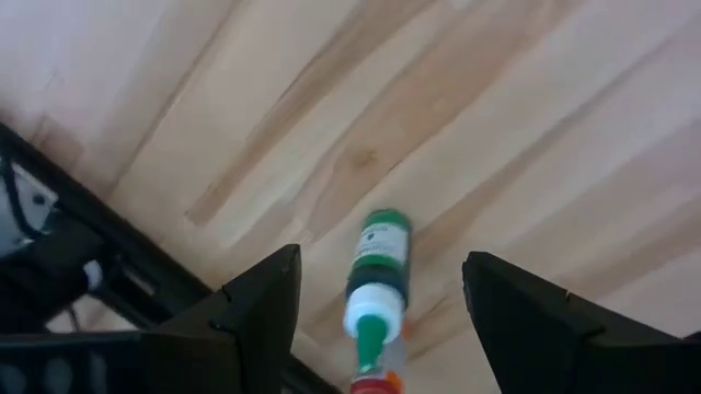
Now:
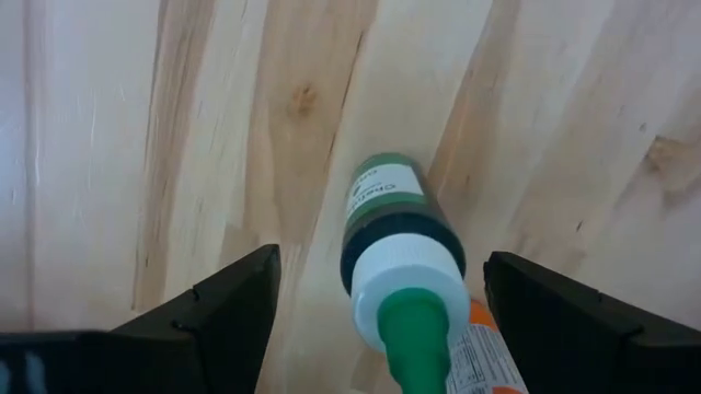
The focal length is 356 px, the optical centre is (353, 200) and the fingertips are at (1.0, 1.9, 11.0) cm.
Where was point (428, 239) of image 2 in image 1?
[393, 290]
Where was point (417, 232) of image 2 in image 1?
[389, 284]
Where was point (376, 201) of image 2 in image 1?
[378, 257]
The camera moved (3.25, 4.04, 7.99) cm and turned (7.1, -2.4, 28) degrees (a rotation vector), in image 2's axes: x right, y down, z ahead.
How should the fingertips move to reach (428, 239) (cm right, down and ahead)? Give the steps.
Match in image 1: (393, 290)
Lens distortion: small
Corrected for the turn = (393, 290) rotated by (-7.1, 2.4, -28) degrees = (460, 303)
Parallax in y = 303 - 239 = 64 px
Pixels from centre = 303 - 200 = 103 px
Depth = (focal length × move down - pixels from centre × move ahead) / parallax = (356 × 4.04 - 103 × 7.99) / 64 = (1438.24 - 822.97) / 64 = 615.27 / 64 = 9.6 cm
Right of the camera = (x - centre x) × depth / focal length = (428 - 353) × 9.6 / 356 = 2.0 cm
Down from the camera = (y - centre y) × depth / focal length = (239 - 200) × 9.6 / 356 = 1.1 cm
From the fingertips = (right, down, depth) - fingertips = (2.0, 1.1, 9.6) - (1.0, 1.9, 11.0) = (1.0, -0.8, -1.4) cm
Between the fingers? maybe
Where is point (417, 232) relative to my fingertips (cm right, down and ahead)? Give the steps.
Match in image 1: (389, 284)
Lens distortion: small
Corrected for the turn = (389, 284) rotated by (-7.1, 2.4, -28) degrees = (453, 299)
Parallax in y = 299 - 232 = 67 px
Pixels from centre = 299 - 200 = 99 px
Depth = (focal length × move down - pixels from centre × move ahead) / parallax = (356 × 4.04 - 99 × 7.99) / 67 = (1438.24 - 791.01) / 67 = 647.23 / 67 = 9.7 cm
Right of the camera = (x - centre x) × depth / focal length = (417 - 353) × 9.7 / 356 = 1.7 cm
Down from the camera = (y - centre y) × depth / focal length = (232 - 200) × 9.7 / 356 = 0.9 cm
From the fingertips = (right, down, depth) - fingertips = (1.7, 0.9, 9.7) - (1.0, 1.9, 11.0) = (0.7, -1.0, -1.3) cm
Between the fingers? maybe
